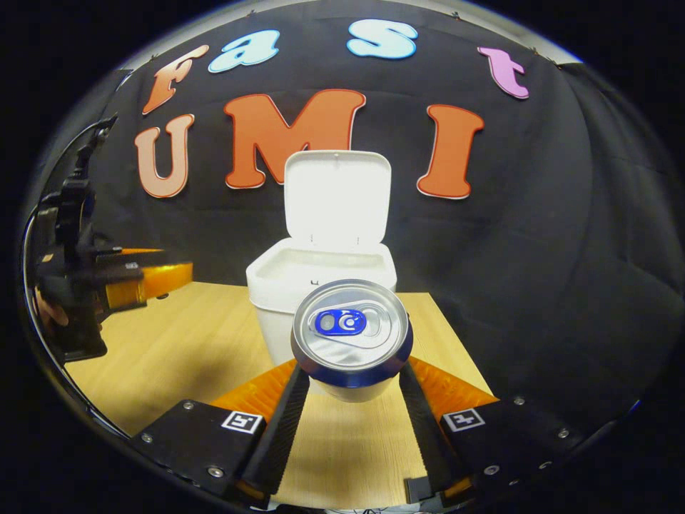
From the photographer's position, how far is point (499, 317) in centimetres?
56.8

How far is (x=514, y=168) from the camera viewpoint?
444mm

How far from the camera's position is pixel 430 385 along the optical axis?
0.316 ft

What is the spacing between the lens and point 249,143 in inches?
17.81

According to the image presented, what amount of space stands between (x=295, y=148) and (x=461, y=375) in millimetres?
654

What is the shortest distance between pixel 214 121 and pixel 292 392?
0.64 meters

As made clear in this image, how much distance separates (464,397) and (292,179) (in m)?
0.38

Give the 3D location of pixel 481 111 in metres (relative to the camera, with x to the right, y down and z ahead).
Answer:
(0.344, -0.422, 0.382)

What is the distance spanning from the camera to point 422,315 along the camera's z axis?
1.906 ft

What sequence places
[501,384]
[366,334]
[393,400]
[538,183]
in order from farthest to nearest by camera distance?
[501,384] > [538,183] > [393,400] > [366,334]

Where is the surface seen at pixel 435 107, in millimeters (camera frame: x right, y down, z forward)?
(213, -403, 397)

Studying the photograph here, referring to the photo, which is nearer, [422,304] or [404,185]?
[404,185]

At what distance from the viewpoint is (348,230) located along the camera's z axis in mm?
384

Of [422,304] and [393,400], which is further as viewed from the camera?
[422,304]

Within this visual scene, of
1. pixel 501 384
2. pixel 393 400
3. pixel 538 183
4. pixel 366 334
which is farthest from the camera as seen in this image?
pixel 501 384

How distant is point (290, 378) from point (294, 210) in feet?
1.05

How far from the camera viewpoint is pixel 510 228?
0.51 meters

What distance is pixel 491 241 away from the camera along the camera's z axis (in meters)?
0.56

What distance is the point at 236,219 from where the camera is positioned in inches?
22.76

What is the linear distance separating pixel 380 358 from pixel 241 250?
0.64 metres

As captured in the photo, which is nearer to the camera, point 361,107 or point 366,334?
point 366,334

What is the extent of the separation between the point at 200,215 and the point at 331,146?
17.04 inches

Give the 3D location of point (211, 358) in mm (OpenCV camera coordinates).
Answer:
(-282, 239, 386)
